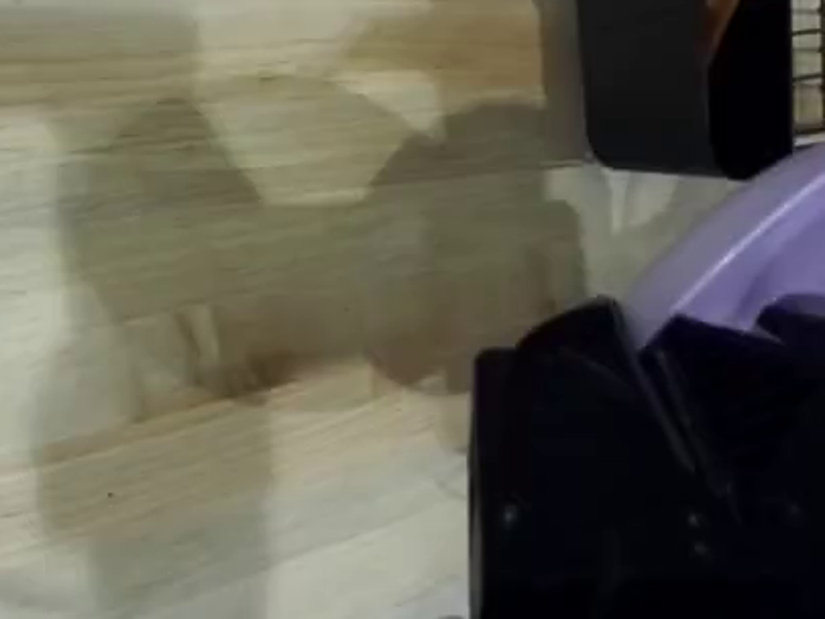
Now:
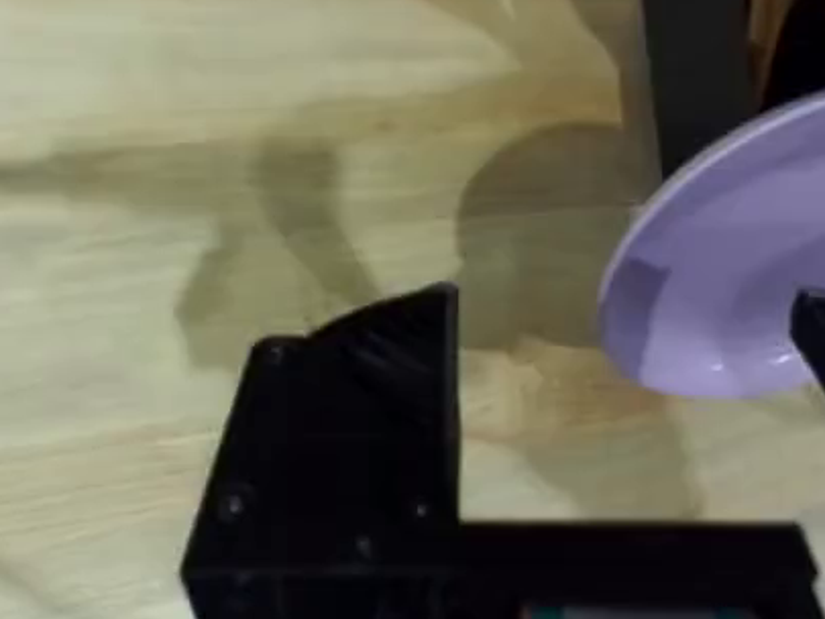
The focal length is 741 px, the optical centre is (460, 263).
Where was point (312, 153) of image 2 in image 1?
[179, 112]
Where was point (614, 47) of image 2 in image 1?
out of view
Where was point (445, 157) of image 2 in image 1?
[344, 116]
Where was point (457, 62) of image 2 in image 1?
out of view
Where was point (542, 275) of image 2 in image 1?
[454, 251]
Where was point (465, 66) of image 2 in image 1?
[367, 4]
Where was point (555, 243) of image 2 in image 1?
[467, 214]
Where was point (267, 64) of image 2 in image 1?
out of view
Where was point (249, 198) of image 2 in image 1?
[98, 170]
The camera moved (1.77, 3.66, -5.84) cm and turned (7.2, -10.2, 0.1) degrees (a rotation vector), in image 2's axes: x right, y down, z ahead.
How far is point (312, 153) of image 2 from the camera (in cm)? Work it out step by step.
In image 1: (179, 112)
Lens distortion: small
With the camera's turn undone = (179, 112) rotated by (-7.2, 10.2, -0.1) degrees = (325, 213)
Parallax in y = 213 - 153 = 60 px
Pixels from centre = 213 - 263 = -50 px
Depth = (focal length * move down - pixels from centre * move ahead) / parallax = (741 * 3.66 - (-50) * (-5.84)) / 60 = (2712.06 - 292) / 60 = 2420.06 / 60 = 40.3 cm
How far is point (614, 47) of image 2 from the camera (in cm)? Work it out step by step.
In image 1: out of view, so can't triangulate
Depth ~ 47.8 cm
